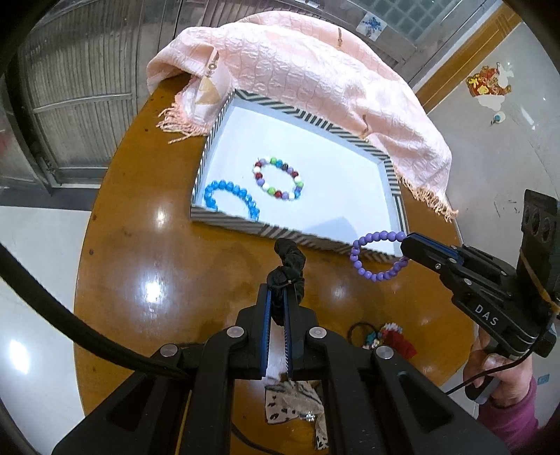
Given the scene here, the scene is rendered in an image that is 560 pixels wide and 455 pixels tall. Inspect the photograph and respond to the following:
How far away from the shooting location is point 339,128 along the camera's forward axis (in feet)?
1.133

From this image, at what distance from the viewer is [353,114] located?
371mm

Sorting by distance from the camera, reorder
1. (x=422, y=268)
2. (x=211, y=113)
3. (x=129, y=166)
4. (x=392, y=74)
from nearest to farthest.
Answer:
1. (x=129, y=166)
2. (x=211, y=113)
3. (x=422, y=268)
4. (x=392, y=74)

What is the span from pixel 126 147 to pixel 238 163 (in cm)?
16.6

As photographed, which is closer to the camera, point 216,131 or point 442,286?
point 216,131

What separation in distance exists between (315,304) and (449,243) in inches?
19.08

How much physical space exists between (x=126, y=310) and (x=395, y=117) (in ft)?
1.823

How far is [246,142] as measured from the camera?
0.953 feet

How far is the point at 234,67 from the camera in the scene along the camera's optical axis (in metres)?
0.277

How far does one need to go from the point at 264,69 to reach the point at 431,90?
2.206 feet

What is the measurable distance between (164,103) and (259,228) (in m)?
0.281

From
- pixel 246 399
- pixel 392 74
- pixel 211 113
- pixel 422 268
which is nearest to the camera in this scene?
pixel 246 399

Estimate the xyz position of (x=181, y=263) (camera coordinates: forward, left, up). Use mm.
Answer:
(204, 102, -30)

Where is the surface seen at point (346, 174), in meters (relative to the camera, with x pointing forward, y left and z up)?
(0.353, -0.114, 0.105)

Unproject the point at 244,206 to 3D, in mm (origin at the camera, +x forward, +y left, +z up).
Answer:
(251, 43, 33)

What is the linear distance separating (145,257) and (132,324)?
0.071m

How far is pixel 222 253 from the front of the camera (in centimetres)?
22.6

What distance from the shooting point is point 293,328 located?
0.080 meters

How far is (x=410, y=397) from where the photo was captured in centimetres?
4.6

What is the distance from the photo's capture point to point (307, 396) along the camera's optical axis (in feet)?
0.574

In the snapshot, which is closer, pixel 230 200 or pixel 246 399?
pixel 246 399

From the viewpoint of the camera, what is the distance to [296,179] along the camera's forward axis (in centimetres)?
29.4
